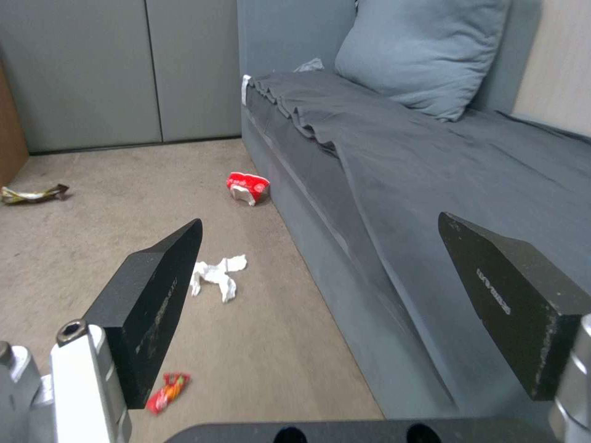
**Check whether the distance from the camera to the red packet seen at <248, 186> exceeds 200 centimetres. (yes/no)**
No.

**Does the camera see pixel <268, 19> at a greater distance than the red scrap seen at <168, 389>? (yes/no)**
Yes.

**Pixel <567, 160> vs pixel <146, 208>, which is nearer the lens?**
Pixel <567, 160>.

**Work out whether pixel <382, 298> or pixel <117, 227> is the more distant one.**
Pixel <117, 227>.

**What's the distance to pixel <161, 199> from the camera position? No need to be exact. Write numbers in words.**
One hundred two centimetres.

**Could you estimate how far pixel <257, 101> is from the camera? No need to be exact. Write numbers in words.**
Ninety-five centimetres.

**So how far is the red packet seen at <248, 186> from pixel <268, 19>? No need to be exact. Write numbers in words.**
Fifty-eight centimetres.

